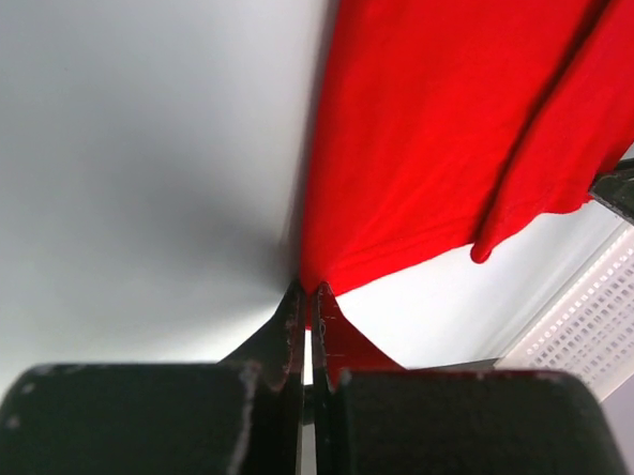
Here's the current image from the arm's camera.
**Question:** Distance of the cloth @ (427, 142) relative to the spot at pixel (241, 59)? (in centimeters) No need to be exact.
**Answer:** Roughly 7 cm.

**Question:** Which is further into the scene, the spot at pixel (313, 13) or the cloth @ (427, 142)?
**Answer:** The cloth @ (427, 142), it's more distant.

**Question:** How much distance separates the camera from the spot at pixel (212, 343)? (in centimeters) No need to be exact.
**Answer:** 14 cm, roughly.

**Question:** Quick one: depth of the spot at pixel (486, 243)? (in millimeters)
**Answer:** Maybe 202 mm.

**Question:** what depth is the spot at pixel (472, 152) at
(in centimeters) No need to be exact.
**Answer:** Roughly 15 cm from the viewpoint.

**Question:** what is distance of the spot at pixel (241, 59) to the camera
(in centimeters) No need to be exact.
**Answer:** That's 9 cm.

